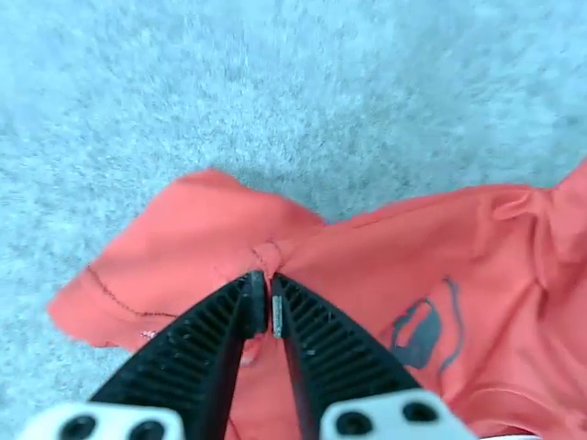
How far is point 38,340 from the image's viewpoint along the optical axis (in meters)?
0.216

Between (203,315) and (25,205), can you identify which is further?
(25,205)

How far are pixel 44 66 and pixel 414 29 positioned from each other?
20.0 centimetres

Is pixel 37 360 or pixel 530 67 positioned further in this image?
pixel 530 67

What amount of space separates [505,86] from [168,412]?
10.18 inches

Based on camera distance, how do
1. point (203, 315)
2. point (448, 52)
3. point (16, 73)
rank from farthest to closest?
point (448, 52) > point (16, 73) > point (203, 315)

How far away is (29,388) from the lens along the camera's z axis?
21.6 centimetres

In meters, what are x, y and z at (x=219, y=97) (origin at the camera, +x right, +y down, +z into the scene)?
(-0.034, -0.063, 0.225)

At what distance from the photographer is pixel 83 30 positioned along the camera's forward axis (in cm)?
21.3

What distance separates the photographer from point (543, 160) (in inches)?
10.07

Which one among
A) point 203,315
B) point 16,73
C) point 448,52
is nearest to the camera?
point 203,315

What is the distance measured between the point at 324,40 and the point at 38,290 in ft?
0.661

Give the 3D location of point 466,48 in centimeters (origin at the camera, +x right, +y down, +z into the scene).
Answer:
(10.8, -9.7, 24.5)

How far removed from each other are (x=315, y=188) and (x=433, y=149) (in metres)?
0.074

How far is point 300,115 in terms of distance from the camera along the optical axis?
9.16 inches

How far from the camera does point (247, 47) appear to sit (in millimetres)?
226

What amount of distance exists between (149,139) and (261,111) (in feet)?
0.204

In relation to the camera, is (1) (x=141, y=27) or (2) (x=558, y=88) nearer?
(1) (x=141, y=27)

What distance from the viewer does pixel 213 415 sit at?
84 mm

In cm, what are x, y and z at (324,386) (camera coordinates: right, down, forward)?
(0.8, 3.4, 8.4)

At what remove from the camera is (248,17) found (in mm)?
225

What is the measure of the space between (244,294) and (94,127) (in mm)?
147

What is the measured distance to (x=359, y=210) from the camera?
24.0cm
